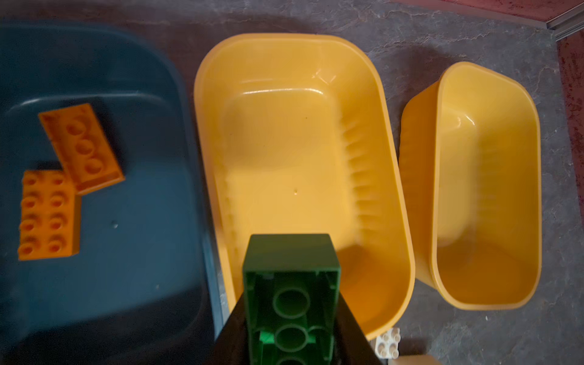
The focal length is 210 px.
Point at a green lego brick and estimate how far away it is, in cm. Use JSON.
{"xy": [290, 264], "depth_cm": 6.6}
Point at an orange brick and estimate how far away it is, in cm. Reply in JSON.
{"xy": [71, 124], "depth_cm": 16.5}
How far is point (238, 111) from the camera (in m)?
0.21
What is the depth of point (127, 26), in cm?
19.5
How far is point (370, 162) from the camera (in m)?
0.21
